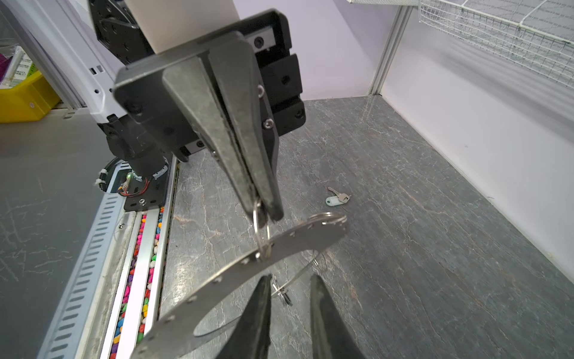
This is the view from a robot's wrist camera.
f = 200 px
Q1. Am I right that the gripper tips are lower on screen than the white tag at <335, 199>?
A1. yes

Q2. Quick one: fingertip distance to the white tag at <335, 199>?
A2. 14.5 inches

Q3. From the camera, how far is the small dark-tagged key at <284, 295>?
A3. 12.6 inches

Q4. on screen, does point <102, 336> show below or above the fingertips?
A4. below

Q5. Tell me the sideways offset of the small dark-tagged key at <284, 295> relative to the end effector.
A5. left by 0.3 inches

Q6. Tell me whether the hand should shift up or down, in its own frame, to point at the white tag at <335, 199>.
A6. down

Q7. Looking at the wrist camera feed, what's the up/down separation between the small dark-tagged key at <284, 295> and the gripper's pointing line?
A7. down by 8.6 inches

